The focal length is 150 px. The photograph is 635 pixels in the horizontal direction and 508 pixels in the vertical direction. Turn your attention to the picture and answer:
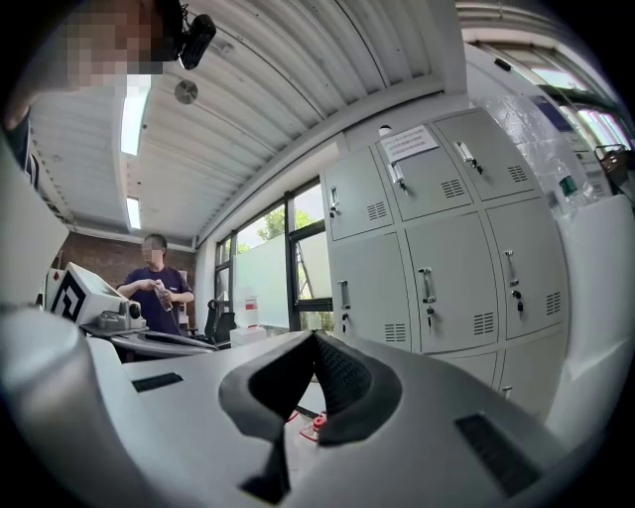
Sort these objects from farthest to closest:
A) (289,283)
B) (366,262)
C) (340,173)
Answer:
(289,283)
(340,173)
(366,262)

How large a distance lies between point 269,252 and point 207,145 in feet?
5.35

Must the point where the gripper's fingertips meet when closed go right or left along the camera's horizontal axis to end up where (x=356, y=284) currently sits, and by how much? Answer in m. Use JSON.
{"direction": "right", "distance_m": 0.155}

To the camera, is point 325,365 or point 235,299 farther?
point 235,299

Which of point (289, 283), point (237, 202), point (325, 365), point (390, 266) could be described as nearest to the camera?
point (325, 365)

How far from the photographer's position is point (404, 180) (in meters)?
0.49

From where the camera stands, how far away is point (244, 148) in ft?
4.97

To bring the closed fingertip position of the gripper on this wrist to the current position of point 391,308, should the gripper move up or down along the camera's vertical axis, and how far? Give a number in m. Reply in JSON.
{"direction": "down", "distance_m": 0.122}

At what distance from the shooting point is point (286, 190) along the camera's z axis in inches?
76.91

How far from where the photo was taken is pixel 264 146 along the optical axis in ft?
5.07

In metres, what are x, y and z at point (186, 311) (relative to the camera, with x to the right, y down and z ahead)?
(-3.296, 1.384, 2.948)

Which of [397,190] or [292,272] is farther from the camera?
[292,272]

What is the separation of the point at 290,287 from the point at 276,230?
0.91 metres

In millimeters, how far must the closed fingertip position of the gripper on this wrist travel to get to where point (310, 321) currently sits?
1722

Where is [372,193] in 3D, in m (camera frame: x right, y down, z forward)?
(0.227, -0.254, 0.565)

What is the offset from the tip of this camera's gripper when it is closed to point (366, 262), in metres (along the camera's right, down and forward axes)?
(0.191, -0.030, 0.430)

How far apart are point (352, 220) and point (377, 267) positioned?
8.58 inches

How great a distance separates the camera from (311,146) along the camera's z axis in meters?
1.44

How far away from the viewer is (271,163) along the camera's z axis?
172.2cm

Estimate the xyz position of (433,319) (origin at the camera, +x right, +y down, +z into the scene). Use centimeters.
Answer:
(36.1, 19.8, 37.7)

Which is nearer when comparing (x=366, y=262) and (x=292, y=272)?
(x=366, y=262)

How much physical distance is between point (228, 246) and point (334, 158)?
2.83m

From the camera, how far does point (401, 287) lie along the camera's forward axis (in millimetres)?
455

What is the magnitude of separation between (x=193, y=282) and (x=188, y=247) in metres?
0.96

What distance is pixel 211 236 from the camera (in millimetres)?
3059

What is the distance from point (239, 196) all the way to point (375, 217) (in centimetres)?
227.1

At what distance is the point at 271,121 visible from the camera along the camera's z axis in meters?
1.25
